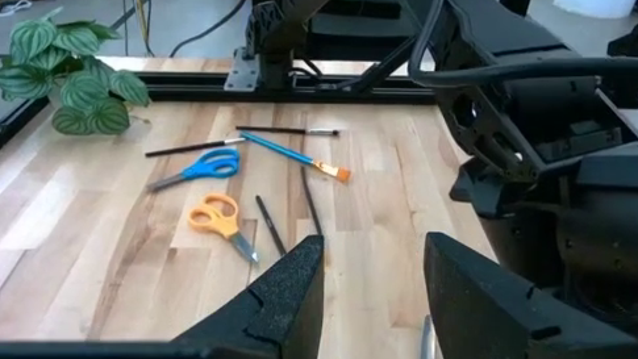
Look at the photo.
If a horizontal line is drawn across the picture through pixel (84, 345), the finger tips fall above it.
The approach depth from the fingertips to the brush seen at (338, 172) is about 42.3 centimetres.
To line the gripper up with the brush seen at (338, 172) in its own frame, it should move 0.7 centimetres to the left and 12.9 centimetres down.
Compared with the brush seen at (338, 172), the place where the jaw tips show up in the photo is lower.
